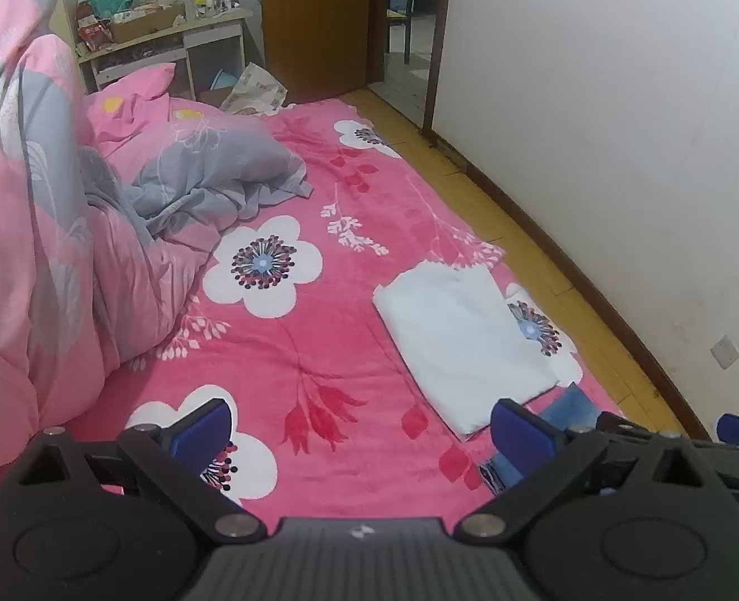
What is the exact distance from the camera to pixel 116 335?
61.1 cm

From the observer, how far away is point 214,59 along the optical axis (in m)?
1.831

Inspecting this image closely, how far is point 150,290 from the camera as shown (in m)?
0.620

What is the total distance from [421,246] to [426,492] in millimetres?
511

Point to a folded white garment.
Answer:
[461, 340]

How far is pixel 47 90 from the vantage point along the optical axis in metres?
0.363

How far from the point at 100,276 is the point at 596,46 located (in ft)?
4.744

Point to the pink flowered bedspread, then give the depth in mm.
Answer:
[313,349], 711 mm

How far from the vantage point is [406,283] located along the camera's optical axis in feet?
2.518

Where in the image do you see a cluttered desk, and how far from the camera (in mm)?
(162, 35), 1542 mm

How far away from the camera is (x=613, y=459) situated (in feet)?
0.270

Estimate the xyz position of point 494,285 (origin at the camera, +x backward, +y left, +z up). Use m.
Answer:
(-0.808, -0.248, 0.030)

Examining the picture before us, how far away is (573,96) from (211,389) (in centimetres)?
142.4

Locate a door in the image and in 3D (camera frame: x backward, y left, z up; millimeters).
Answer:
[318,7], at (-2081, 295, 1776)

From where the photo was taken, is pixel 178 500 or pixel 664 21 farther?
pixel 664 21

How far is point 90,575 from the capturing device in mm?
40

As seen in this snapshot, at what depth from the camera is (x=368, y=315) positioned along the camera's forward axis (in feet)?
2.504

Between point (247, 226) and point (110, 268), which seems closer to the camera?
point (110, 268)

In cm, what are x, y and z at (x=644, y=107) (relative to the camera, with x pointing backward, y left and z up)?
(-97.2, -83.3, 58.5)

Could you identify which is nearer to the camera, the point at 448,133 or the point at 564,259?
the point at 564,259

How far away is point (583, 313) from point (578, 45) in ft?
3.385
